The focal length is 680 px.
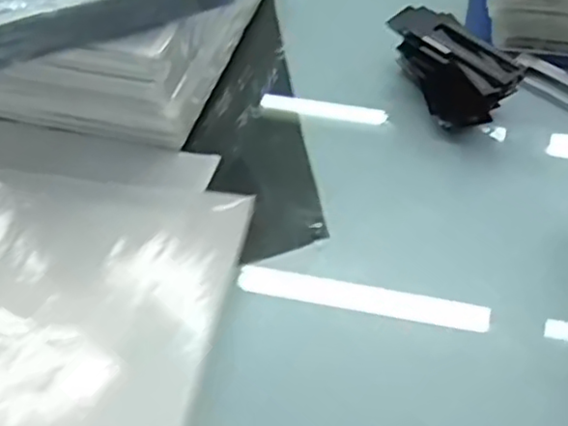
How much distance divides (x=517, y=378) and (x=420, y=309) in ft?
0.21

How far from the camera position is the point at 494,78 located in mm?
442

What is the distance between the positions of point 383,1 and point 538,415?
0.43 meters

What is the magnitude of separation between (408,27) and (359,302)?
8.10 inches

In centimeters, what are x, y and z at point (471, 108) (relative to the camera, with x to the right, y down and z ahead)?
(13.3, -7.3, 46.6)

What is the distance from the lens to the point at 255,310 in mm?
402

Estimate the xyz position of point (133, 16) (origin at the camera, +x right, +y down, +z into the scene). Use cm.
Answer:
(-9.1, -11.9, 41.6)

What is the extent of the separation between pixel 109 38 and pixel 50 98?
0.265ft

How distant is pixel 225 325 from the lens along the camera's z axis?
0.40 m

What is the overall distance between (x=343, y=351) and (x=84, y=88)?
0.24 m

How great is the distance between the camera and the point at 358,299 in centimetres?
40.6

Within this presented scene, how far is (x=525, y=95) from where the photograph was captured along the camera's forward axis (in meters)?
0.50

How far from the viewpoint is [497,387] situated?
37.3 centimetres

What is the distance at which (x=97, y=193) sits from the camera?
455 mm

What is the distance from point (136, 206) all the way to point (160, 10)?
0.405 feet

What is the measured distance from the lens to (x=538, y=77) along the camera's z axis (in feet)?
1.66

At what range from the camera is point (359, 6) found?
0.65 metres

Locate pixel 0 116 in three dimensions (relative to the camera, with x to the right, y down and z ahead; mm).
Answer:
(-204, -71, 511)
